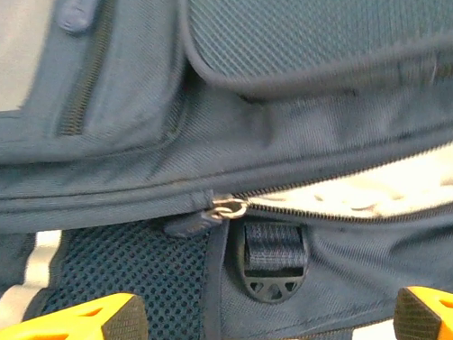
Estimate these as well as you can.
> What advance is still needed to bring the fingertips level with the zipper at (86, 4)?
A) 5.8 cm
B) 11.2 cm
B
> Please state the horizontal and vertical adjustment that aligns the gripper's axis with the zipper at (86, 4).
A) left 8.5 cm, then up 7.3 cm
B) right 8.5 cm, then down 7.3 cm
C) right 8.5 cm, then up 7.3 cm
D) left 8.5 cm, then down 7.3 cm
A
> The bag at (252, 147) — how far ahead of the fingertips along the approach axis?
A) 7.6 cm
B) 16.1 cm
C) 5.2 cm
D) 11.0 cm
C
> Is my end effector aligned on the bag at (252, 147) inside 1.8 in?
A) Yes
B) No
A
